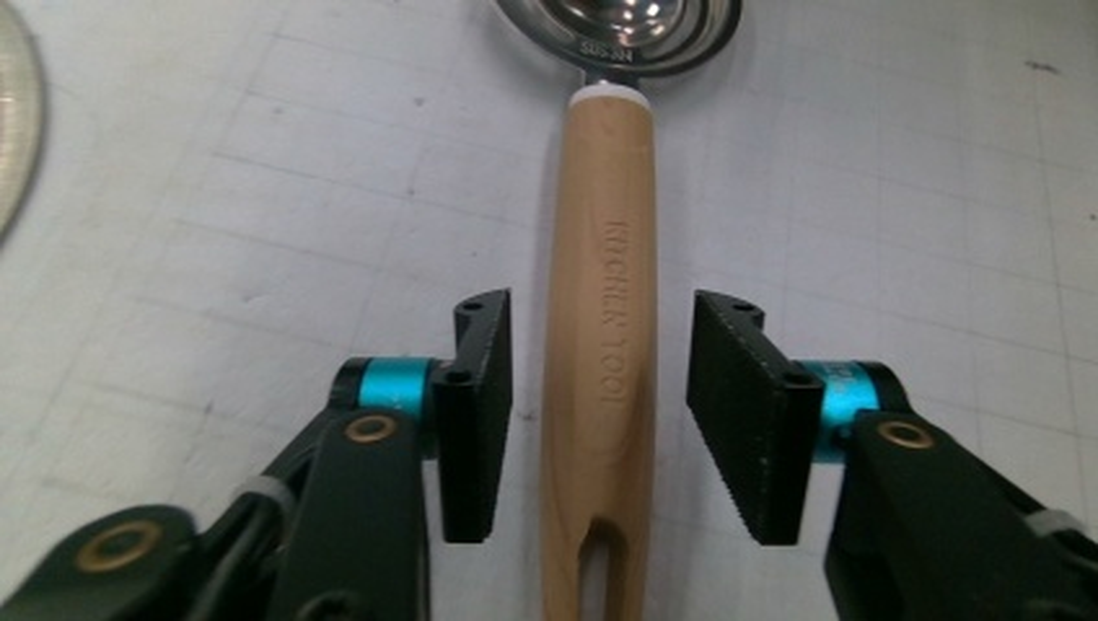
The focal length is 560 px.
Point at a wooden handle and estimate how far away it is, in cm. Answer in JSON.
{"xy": [599, 348], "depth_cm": 10.9}
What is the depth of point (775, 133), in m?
0.156
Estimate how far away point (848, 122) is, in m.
0.160
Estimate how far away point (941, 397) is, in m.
0.133
